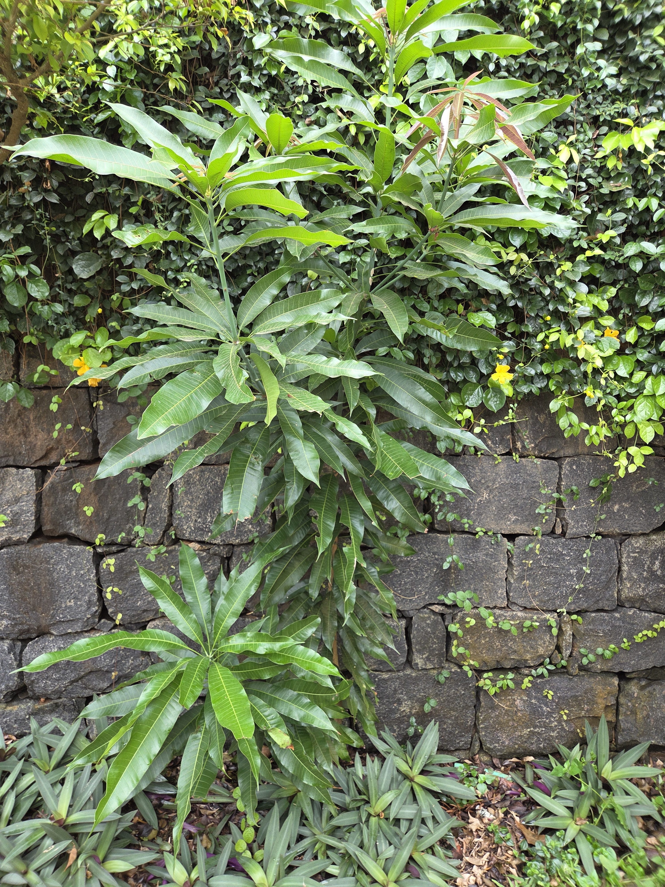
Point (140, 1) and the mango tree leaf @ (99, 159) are 77 centimetres apart.
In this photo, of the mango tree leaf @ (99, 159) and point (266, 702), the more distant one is point (266, 702).
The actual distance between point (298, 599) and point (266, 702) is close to 28 centimetres.
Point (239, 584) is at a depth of 152 centimetres.
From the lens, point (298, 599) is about 165 centimetres away.
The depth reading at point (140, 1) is 156 centimetres.
